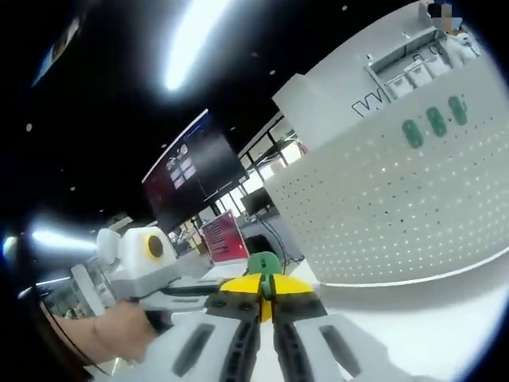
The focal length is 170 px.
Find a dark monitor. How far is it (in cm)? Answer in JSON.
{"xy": [258, 199], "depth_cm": 298.1}
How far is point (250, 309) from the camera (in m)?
0.063
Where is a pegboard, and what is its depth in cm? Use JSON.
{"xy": [378, 210], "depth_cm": 25.9}
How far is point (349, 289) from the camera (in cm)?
36.9
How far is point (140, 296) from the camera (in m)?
0.097
